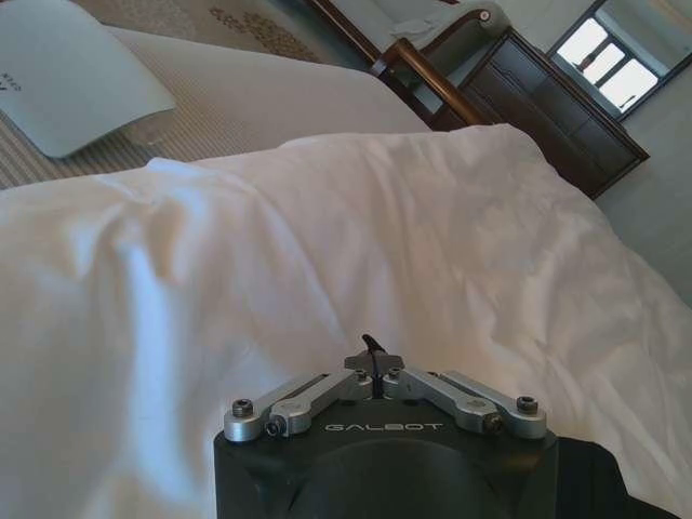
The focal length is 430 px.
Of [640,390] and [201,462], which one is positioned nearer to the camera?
[201,462]

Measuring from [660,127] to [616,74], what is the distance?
0.446m

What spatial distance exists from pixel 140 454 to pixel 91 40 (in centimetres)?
50.0

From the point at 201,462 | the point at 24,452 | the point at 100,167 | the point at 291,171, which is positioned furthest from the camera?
the point at 100,167

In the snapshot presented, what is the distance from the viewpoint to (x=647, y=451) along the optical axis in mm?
394

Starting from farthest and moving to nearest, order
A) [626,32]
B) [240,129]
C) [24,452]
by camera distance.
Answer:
[626,32]
[240,129]
[24,452]

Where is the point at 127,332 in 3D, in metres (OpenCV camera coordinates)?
(-0.084, 0.025, 0.161)

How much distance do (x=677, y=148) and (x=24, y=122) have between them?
3.454 metres

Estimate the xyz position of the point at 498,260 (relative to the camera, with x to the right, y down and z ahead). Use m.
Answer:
(0.182, -0.007, 0.514)

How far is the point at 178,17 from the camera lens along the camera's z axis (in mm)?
1858

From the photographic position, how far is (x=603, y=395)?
1.414ft

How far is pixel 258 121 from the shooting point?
0.753 meters

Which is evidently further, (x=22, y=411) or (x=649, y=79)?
(x=649, y=79)

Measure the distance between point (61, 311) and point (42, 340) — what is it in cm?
1.1

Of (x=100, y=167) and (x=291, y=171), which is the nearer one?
(x=291, y=171)

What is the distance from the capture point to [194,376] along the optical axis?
0.173 m

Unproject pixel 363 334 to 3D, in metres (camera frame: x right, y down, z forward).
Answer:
(0.008, 0.037, 0.229)

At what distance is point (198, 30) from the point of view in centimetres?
189.9

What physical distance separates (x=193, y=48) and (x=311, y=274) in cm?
73.7

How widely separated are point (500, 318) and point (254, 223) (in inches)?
10.65

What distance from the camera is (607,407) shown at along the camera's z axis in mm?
412

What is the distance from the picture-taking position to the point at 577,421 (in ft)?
1.141

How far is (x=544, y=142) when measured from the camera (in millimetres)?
2678
